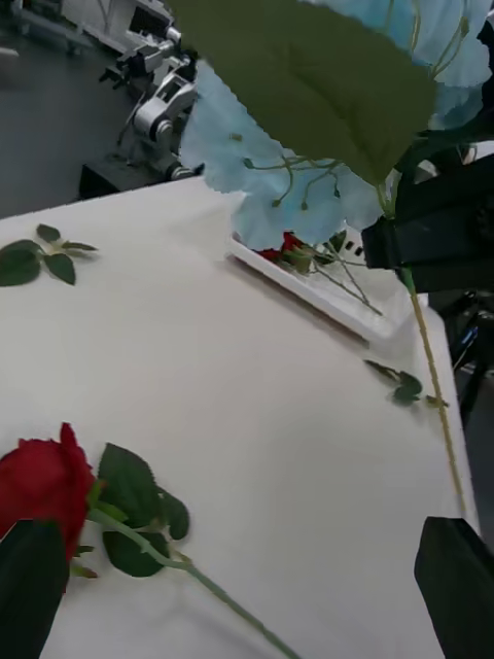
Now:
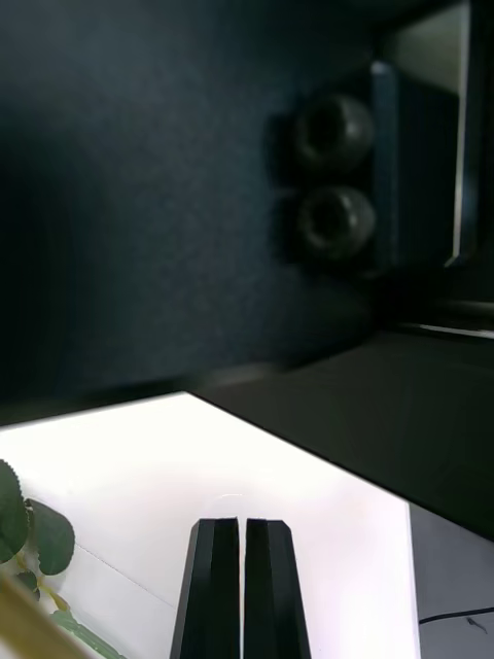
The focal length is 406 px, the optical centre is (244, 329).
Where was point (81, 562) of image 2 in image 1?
[195, 536]
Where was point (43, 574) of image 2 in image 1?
[171, 538]
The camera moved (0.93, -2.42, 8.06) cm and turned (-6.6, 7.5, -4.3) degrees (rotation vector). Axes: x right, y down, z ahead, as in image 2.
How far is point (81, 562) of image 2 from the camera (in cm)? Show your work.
In image 1: (195, 536)
Lens distortion: small
Without the rotation = (195, 536) rotated by (6.6, -7.5, 4.3) degrees = (130, 479)
Disparity in y = 479 − 562 = -83 px
Pixels from centre = 479 − 329 = 150 px
Depth = (focal length × move down − pixels from centre × move ahead) / disparity = (406 × (-2.42) − 150 × 8.06) / (-83) = (-982.52 − 1209) / (-83) = -2191.52 / (-83) = 26.4 cm
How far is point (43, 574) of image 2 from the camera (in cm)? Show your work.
In image 1: (171, 538)
Lens distortion: small
Without the rotation = (171, 538) rotated by (6.6, -7.5, 4.3) degrees = (106, 480)
Disparity in y = 480 − 574 = -94 px
Pixels from centre = 480 − 329 = 151 px
Depth = (focal length × move down − pixels from centre × move ahead) / disparity = (406 × (-2.42) − 151 × 8.06) / (-94) = (-982.52 − 1217.06) / (-94) = -2199.58 / (-94) = 23.4 cm
